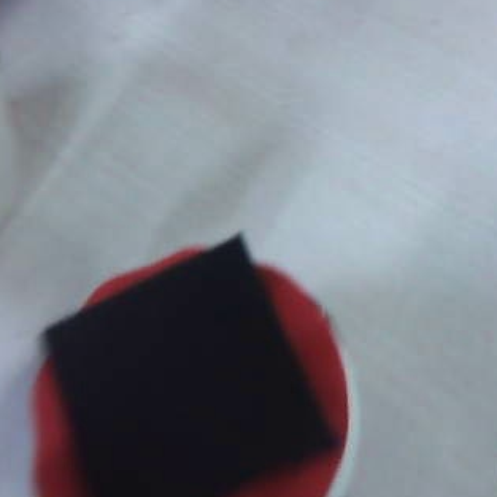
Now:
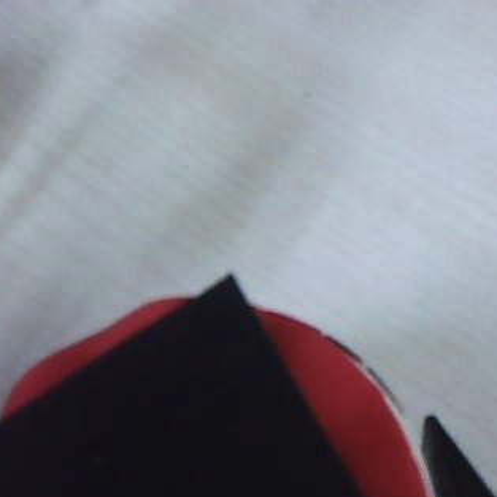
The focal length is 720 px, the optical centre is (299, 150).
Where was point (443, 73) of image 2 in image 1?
[389, 90]
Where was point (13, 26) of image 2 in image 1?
[55, 56]
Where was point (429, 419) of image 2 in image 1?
on the gripper
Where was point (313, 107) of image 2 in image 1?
[291, 116]
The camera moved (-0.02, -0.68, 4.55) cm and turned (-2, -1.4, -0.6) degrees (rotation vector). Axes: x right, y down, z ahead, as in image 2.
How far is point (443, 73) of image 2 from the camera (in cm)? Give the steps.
Same point in image 1: (389, 90)
Lens distortion: small
Without the rotation = (389, 90) rotated by (2, 1.4, 0.6) degrees = (408, 65)
Shift in x = 408 - 443 = -35 px
Pixels from centre = 408 - 299 = 109 px
Depth = (focal length * move right - pixels from centre * move ahead) / shift = (720 * (-0.02) - 109 * 4.55) / (-35) = (-14.4 - 495.95) / (-35) = -510.35 / (-35) = 14.6 cm
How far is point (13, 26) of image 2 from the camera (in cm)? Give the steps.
Same point in image 1: (55, 56)
Lens distortion: small
Without the rotation = (55, 56) rotated by (2, 1.4, 0.6) degrees = (74, 29)
Shift in x = 74 - 13 = 61 px
Pixels from centre = 74 - 299 = -225 px
Depth = (focal length * move right - pixels from centre * move ahead) / shift = (720 * (-0.02) - (-225) * 4.55) / 61 = (-14.4 - (-1023.75)) / 61 = 1009.35 / 61 = 16.5 cm
